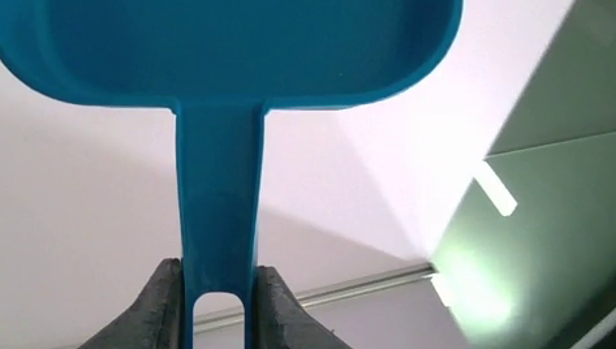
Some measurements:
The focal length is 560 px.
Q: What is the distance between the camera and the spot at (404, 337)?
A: About 105.5 cm from the camera.
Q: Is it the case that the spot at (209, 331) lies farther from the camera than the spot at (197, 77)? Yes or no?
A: Yes
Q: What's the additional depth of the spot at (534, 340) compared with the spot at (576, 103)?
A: 46.2 cm more distance.
